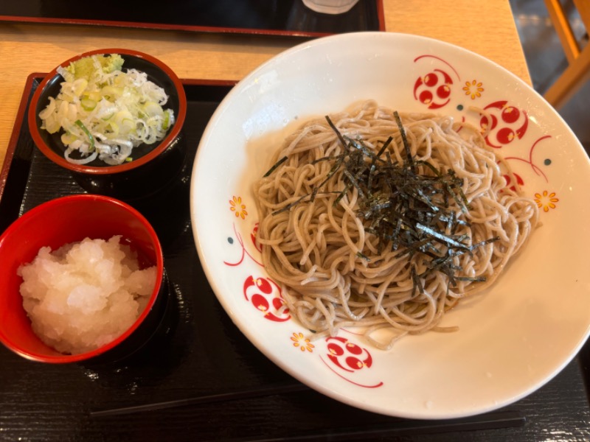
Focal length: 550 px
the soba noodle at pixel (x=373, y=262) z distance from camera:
12 inches
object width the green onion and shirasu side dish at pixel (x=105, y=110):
3 inches
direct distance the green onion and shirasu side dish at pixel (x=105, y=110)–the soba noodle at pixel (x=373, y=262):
7 inches
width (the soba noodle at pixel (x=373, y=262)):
6 inches
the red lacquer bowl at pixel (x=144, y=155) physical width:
4 inches
